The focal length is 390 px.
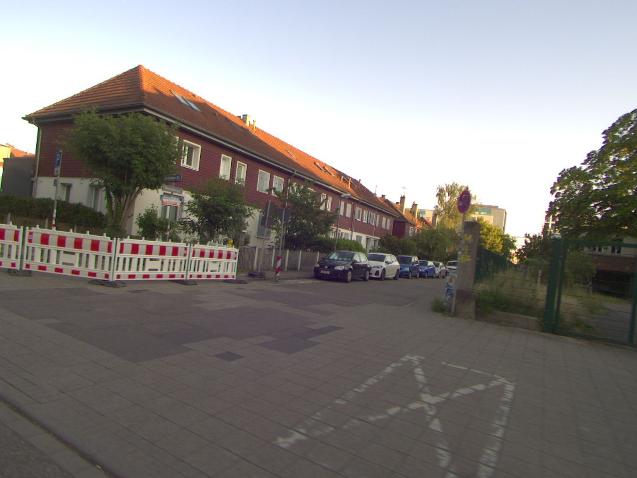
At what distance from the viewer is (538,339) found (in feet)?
27.6

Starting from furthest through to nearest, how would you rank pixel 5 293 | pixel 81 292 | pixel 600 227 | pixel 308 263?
1. pixel 600 227
2. pixel 308 263
3. pixel 81 292
4. pixel 5 293

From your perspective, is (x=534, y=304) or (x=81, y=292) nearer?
(x=81, y=292)

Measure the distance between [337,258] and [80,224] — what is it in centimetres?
1121

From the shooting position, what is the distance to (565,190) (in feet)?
110

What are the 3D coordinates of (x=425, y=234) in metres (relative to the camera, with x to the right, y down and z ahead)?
(12.96, -0.45, 48.19)

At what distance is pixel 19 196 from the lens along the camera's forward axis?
17723 mm

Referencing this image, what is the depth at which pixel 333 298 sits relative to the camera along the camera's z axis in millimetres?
11853

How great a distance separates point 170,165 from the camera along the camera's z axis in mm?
14540

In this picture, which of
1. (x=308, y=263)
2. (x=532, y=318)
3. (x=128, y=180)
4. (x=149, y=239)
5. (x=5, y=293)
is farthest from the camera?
(x=308, y=263)

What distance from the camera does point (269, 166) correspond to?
2407cm

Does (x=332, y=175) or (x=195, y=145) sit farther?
(x=332, y=175)

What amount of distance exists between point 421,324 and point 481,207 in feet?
187

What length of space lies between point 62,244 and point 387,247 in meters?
33.0

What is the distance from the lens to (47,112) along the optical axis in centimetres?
1955

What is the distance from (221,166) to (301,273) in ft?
22.4

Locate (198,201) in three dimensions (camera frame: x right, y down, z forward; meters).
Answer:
(-4.79, -1.43, 15.48)

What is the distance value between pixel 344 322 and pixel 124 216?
32.4 ft

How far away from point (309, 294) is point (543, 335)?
6.29 m

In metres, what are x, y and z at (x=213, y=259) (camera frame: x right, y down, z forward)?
(-3.22, 0.62, 11.85)

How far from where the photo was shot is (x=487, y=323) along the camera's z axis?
982cm

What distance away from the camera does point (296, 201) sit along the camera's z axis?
22018mm

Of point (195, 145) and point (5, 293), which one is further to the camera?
point (195, 145)
